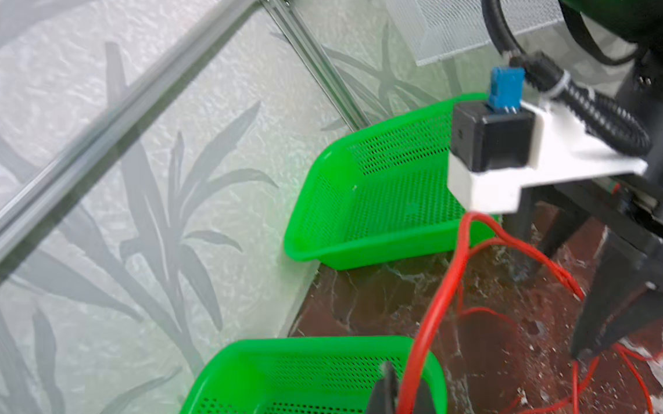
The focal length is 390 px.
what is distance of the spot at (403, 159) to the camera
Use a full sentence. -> Seen from the camera, the spot at (403, 159) lies at a depth of 74.4 cm.
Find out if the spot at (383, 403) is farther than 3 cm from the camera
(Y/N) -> Y
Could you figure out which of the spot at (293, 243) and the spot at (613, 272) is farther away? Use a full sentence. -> From the camera's viewpoint, the farther of the spot at (293, 243) and the spot at (613, 272) is the spot at (293, 243).
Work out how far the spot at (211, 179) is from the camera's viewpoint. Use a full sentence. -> In camera coordinates, the spot at (211, 179) has a depth of 65.8 cm.
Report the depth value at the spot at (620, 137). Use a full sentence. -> The z-distance from the camera to the spot at (620, 137) is 15.4 cm.
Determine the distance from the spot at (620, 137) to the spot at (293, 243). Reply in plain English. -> Straight-line distance, the spot at (620, 137) to the spot at (293, 243): 55.0 cm.
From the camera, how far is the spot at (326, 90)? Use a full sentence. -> From the lens, the spot at (326, 90) is about 83.6 cm away.
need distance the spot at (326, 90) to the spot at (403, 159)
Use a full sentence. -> Measured point to point, the spot at (326, 90) and the spot at (403, 159) are 22.9 cm apart.
